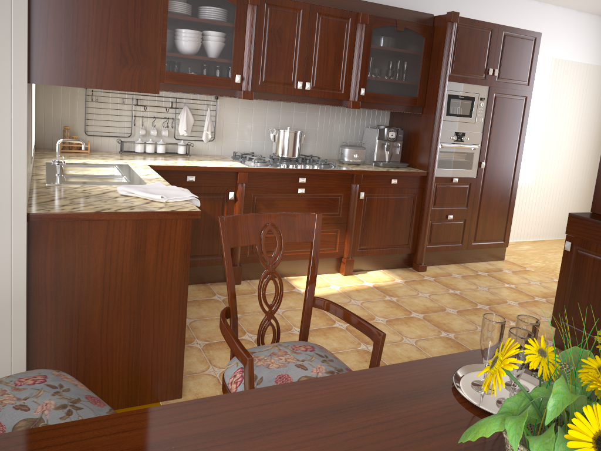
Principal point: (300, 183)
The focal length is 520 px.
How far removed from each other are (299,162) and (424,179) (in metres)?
1.04

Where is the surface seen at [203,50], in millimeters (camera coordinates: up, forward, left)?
(853, 3324, 622)

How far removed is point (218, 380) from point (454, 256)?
274 centimetres

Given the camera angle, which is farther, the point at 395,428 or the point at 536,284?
the point at 536,284

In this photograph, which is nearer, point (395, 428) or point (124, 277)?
point (395, 428)

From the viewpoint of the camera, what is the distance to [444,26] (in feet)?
13.0

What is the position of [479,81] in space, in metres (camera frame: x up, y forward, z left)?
(0.83, 4.22, -1.46)

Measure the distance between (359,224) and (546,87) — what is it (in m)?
2.85

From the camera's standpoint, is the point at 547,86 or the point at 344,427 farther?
the point at 547,86

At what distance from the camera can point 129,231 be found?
1964mm

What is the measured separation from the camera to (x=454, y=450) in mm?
827

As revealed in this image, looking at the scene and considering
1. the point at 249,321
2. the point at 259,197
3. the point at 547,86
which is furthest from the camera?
the point at 547,86

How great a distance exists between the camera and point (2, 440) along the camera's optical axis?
2.48ft

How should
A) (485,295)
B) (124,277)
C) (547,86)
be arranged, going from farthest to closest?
(547,86) > (485,295) > (124,277)

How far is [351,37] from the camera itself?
3.76 metres

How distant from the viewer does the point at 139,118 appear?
3.67 meters

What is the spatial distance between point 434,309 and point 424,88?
68.5 inches

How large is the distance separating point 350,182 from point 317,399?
2.96 meters

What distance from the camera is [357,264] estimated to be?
4041mm

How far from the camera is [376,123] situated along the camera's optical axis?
454 centimetres

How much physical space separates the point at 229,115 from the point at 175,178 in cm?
87

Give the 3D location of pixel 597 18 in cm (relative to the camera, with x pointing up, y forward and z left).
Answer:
(176, 552, -316)

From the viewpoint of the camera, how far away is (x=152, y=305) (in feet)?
6.75
